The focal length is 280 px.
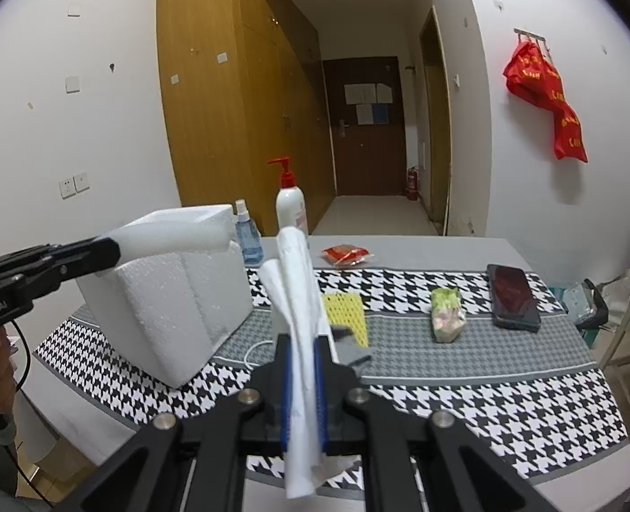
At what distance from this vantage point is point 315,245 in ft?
1.935

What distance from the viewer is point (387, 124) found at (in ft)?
11.204

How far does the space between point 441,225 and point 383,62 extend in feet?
7.845

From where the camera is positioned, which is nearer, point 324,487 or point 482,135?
point 324,487

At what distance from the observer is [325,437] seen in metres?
0.066

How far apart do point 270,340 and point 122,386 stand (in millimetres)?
214

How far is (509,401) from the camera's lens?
200 mm

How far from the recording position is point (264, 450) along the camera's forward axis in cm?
6.3

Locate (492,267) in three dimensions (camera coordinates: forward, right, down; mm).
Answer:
(411, 313, 16)

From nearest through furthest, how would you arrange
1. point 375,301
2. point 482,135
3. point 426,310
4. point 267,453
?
point 267,453 → point 426,310 → point 375,301 → point 482,135

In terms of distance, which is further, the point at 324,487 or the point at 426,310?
the point at 426,310

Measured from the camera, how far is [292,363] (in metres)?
0.099

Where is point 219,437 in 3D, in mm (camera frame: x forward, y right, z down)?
(57, -24, 47)

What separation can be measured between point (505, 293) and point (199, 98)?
1721 millimetres

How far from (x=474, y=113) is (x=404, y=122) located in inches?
95.23

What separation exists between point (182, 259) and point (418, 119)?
363.8cm

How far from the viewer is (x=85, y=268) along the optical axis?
12.1cm

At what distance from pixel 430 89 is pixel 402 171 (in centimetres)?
155.2

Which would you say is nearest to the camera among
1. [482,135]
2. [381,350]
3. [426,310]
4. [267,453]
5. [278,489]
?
[267,453]

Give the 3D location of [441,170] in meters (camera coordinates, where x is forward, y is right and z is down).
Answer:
(2.501, 1.285, -0.875)

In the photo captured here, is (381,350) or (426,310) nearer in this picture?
(381,350)

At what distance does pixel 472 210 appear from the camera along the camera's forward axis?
1.433m

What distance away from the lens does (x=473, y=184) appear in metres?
1.387
